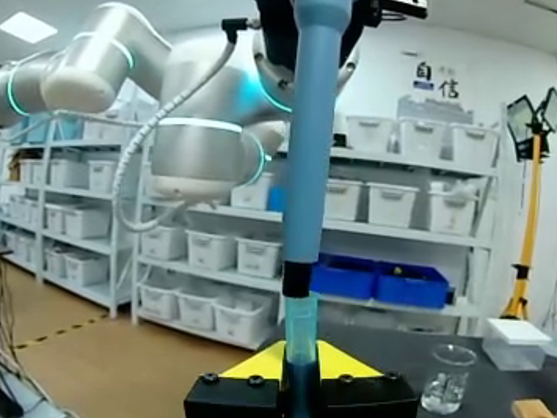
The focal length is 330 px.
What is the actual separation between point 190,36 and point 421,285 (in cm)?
291.8

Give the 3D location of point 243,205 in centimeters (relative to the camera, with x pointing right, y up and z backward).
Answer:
(-21.8, 2.6, -208.6)

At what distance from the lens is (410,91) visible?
7.384ft

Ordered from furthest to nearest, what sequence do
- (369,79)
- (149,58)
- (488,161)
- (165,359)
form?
(369,79), (165,359), (488,161), (149,58)

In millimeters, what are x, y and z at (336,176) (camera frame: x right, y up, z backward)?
(402, 226, -2279)

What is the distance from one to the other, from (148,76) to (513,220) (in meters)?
2.443

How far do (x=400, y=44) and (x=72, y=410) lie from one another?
3.155 m

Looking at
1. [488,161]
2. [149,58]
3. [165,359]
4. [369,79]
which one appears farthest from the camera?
[369,79]

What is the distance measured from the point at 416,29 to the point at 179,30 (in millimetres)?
2223

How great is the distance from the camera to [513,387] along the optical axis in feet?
1.241

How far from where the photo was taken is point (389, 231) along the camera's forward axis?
177.5cm

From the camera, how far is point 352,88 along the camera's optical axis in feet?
7.799

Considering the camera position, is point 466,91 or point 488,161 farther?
point 466,91

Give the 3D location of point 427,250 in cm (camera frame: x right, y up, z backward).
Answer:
(107.0, -29.4, -220.2)

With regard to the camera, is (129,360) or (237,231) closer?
(129,360)

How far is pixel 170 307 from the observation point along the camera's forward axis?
2127 millimetres

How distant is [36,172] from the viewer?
2.752m

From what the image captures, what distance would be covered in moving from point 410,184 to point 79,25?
3.624m

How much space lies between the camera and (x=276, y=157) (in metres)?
2.429

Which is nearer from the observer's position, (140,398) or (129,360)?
(140,398)

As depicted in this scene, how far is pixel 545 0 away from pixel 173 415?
331.7 centimetres

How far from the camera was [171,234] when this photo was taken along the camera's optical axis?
2.174m

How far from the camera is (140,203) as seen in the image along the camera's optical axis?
2.223m
